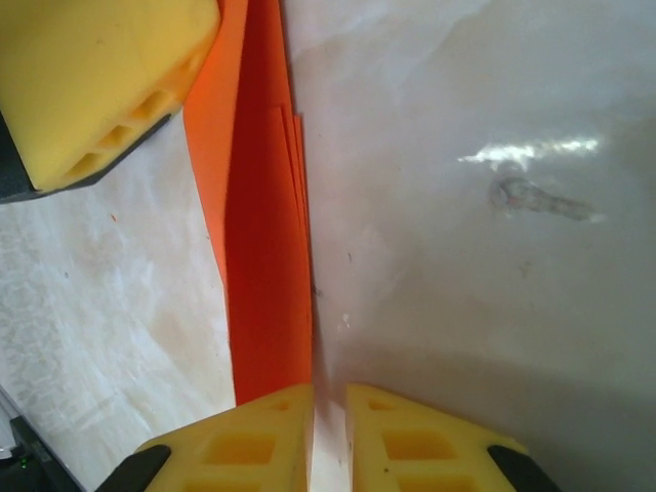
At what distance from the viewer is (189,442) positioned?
6.5 centimetres

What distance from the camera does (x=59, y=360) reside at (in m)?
0.262

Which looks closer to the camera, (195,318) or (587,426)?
(587,426)

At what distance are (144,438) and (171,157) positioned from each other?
144mm

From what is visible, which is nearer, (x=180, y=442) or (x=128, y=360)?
(x=180, y=442)

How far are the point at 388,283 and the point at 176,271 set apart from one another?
3.28 inches

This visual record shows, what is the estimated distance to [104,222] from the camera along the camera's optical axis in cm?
16.5

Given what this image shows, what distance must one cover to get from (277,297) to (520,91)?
6.6 centimetres

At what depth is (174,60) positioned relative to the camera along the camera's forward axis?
84 millimetres

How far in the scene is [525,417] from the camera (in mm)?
68

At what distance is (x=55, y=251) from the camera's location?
216 millimetres

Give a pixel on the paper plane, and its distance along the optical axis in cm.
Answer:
(267,256), 9.6 cm

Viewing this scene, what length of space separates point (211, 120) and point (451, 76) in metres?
0.056

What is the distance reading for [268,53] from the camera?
0.083 metres

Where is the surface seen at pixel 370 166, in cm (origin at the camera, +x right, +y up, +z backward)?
(0.8, 1.6, -7.8)

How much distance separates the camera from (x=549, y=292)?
62 millimetres

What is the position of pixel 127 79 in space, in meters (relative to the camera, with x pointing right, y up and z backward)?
(-0.042, 0.036, -0.084)
